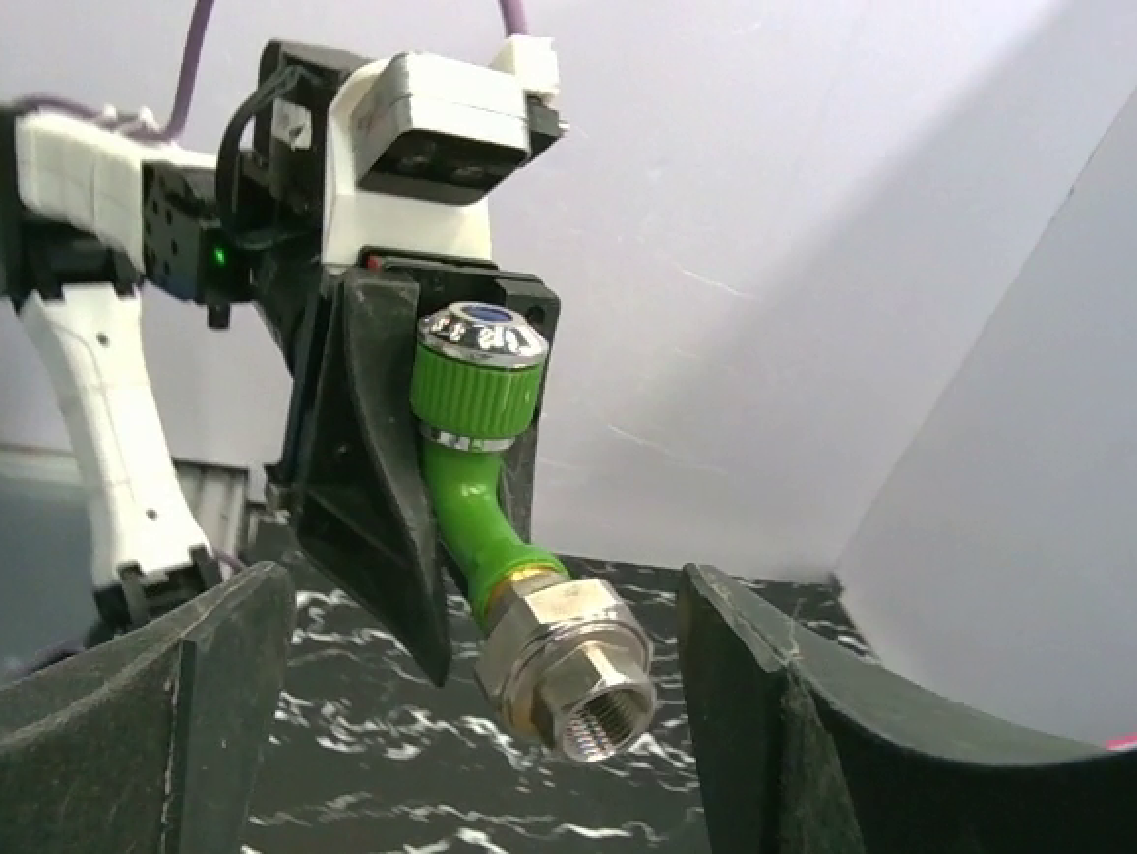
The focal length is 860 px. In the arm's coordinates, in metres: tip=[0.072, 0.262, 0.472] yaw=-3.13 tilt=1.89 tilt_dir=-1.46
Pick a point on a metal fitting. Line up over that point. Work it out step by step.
Metal fitting: pixel (567, 683)
Going straight down, the gripper lands: below the image
Offset right in the image ≈ 0.028 m
Offset up in the image ≈ 0.018 m
Image right, in the arm's axes = (cos(yaw), sin(yaw)) = (cos(-3.13), sin(-3.13)) = (-1.000, -0.012)
Image up, in the arm's axes = (-sin(yaw), cos(yaw)) = (0.012, -1.000)
Move = offset right · image right + offset up · image up = 0.028 · (-1.000, -0.012) + 0.018 · (0.012, -1.000) = (-0.028, -0.018) m
Target = tip + move = (0.072, 0.262) + (-0.028, -0.018) = (0.044, 0.244) m
Distance to move = √((-0.028)² + (-0.018)²) = 0.033 m
Already lined up (within 0.02 m)? 0.033 ≥ 0.02, so no
